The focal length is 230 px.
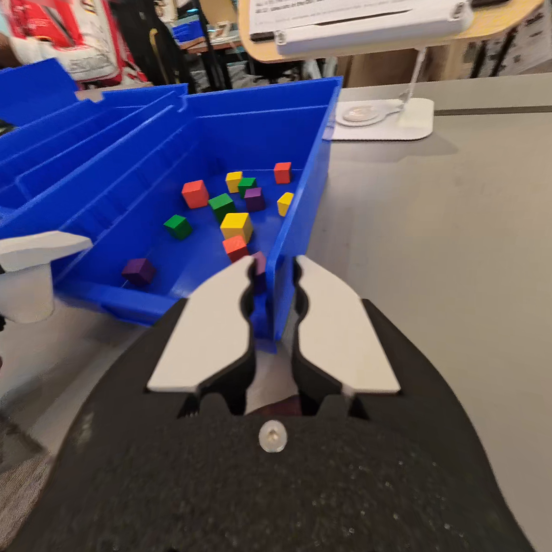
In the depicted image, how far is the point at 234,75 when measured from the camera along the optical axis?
356.4 centimetres

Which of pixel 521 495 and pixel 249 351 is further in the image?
pixel 521 495

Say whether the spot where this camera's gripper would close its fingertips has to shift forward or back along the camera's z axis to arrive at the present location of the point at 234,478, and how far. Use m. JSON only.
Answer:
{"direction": "back", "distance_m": 0.100}

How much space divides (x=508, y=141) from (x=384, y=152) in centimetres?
15.2

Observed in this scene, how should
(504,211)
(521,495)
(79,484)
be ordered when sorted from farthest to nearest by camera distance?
(504,211) → (521,495) → (79,484)

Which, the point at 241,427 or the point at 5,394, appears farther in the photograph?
the point at 5,394

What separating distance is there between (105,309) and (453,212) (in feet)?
1.10

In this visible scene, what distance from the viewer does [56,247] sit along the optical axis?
16.2 cm

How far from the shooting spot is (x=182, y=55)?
125.6 cm

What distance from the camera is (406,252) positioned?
0.724 ft

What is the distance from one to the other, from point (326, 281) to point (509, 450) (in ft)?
0.46

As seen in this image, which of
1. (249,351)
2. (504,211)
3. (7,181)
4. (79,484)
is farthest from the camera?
(7,181)

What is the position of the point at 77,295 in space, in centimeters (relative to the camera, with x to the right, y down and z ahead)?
(-15.5, 1.6, 18.1)

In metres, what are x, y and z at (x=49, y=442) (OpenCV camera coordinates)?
(-0.163, 0.120, 0.167)

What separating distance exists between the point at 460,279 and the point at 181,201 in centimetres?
32.8

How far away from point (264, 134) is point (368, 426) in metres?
0.35

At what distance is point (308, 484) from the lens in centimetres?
4.3

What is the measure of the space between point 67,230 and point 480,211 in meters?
0.39

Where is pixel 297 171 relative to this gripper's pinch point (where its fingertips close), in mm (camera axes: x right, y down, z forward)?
(32, -142, 194)

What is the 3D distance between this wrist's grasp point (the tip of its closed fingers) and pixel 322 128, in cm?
12.7

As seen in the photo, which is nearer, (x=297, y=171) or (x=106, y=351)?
(x=106, y=351)

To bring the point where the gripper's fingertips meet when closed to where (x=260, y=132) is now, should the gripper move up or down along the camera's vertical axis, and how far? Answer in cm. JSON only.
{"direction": "up", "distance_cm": 18.8}

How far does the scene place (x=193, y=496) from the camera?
1.62 inches

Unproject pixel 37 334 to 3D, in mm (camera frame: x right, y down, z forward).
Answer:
(-238, 58, 231)

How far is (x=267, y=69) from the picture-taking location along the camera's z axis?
7.357 ft

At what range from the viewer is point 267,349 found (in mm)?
163

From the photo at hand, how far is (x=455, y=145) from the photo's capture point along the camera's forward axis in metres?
0.32
